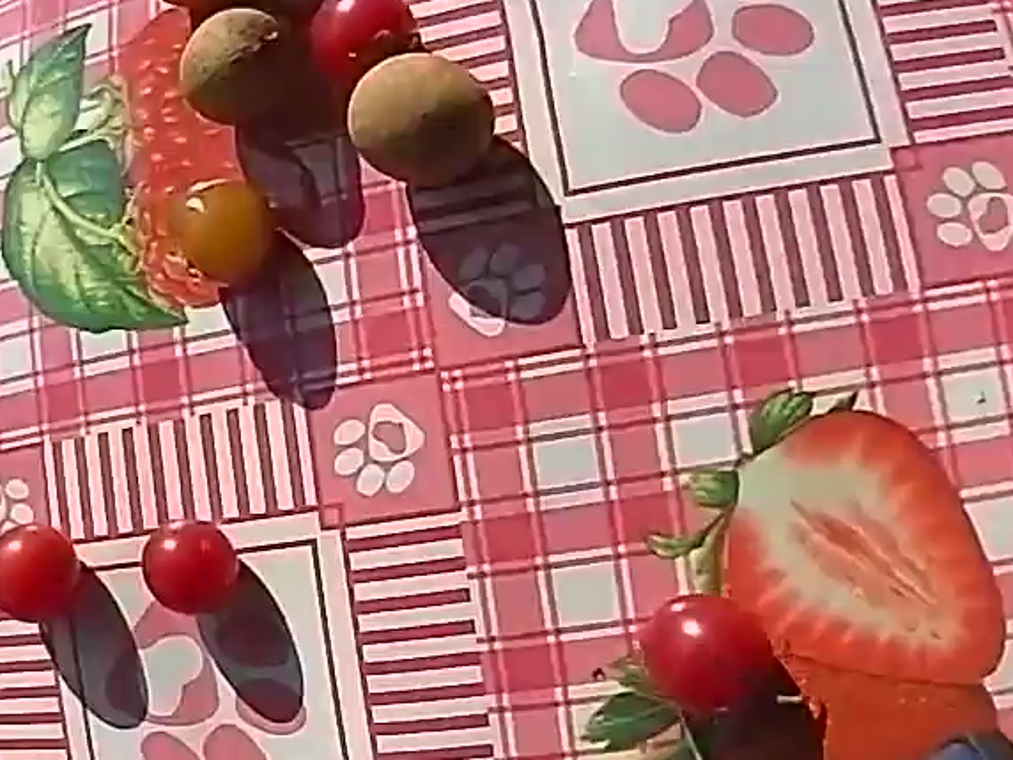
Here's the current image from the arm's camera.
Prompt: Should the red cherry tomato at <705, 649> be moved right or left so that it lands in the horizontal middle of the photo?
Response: left

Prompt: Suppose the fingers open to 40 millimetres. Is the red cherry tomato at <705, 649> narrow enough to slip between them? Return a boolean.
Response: true

